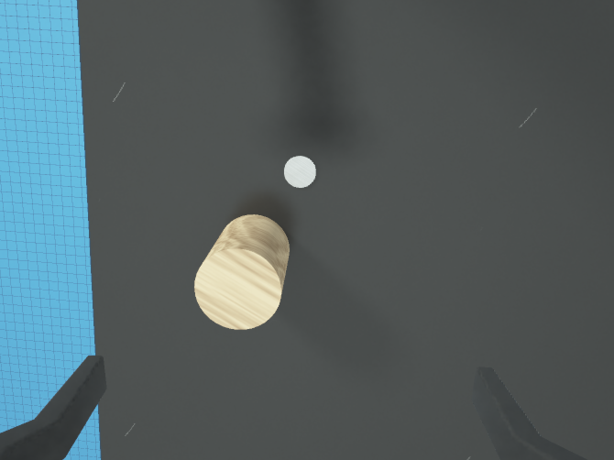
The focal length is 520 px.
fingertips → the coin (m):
0.260
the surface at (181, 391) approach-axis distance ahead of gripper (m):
0.259
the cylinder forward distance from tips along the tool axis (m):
0.181
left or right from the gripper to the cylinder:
left
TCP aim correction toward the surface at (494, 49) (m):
right: 0.134 and up: 0.086
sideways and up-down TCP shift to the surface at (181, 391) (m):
left: 0.101 and down: 0.198
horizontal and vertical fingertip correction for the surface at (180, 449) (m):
left: 0.105 and down: 0.258
